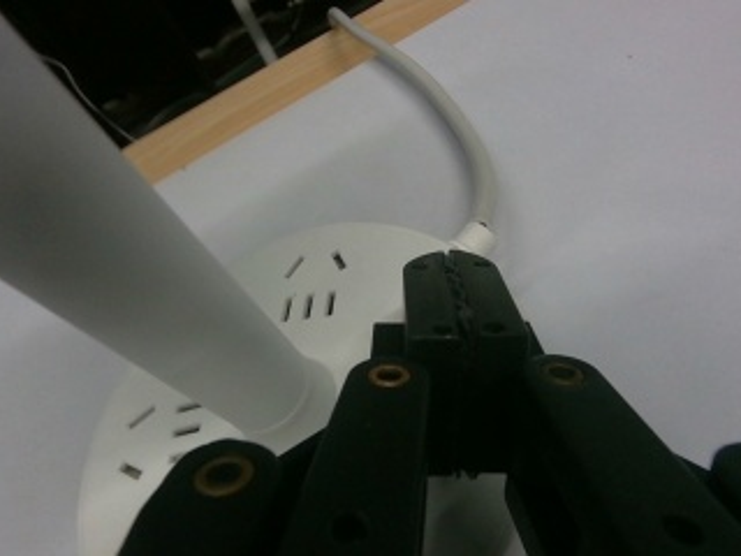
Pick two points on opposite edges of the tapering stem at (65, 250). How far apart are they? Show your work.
Real size: about 2.1 cm
Edges: (20, 291), (143, 181)
Size in the image = sqrt((143 - 20)^2 + (291 - 181)^2) = 165 px
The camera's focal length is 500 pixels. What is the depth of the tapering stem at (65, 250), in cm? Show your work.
Distance from the camera = focal length * real size / size in the image = 500 * 2.1 / 165 = 6.4 cm
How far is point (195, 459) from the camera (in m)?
0.056
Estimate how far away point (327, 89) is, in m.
0.257
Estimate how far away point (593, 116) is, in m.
0.189
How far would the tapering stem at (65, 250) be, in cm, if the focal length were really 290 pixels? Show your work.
Distance from the camera = focal length * real size / size in the image = 290 * 2.1 / 165 = 3.7 cm
